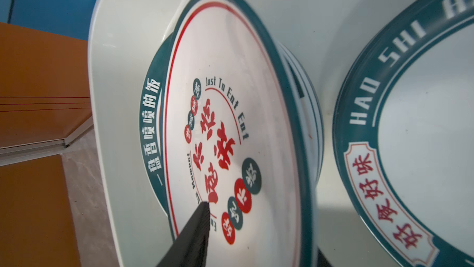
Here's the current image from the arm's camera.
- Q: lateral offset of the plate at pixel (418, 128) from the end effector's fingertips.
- 116 mm right or so.
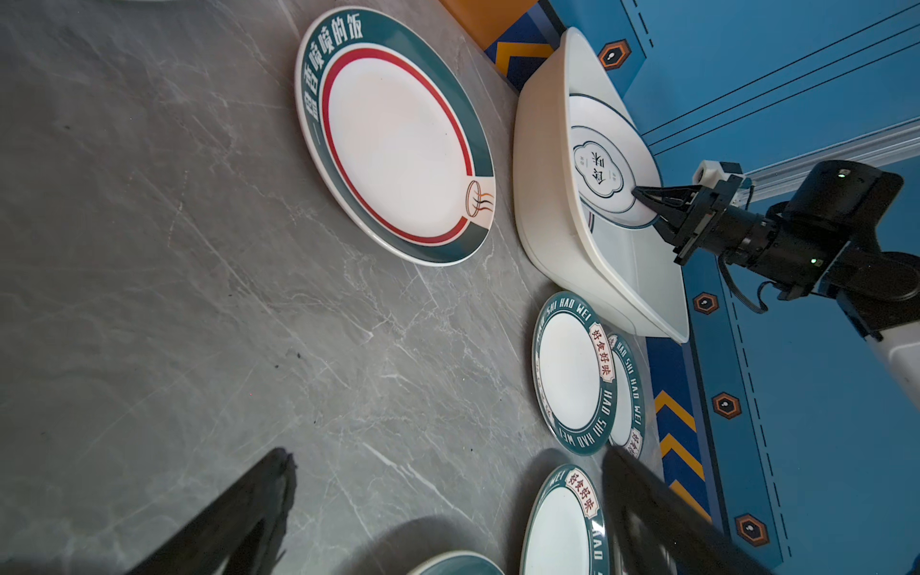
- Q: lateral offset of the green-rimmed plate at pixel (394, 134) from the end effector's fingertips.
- 44 mm left or so.
